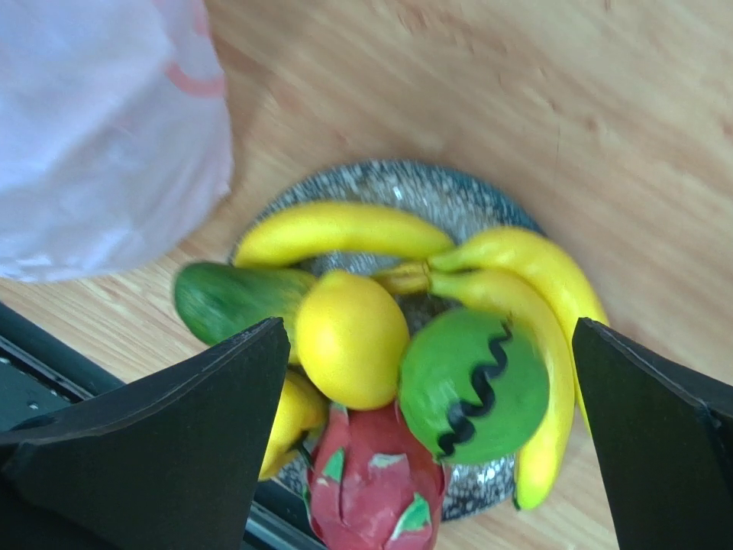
If this photo were flipped top-to-bottom, would the green fruit located at x=465, y=389 be to the right or left of the round yellow fruit located at x=351, y=338?
A: right B: left
A

If the photo is rotated 90 degrees clockwise, which ends up farther right: the green fruit located at x=465, y=389 or the magenta dragon fruit located at x=368, y=481?
A: the green fruit B: the magenta dragon fruit
A

Which object has less sideways clearance from the picture's right border, the round yellow fruit located at x=351, y=338 or the green fruit located at x=465, y=389?
A: the green fruit B: the round yellow fruit
A

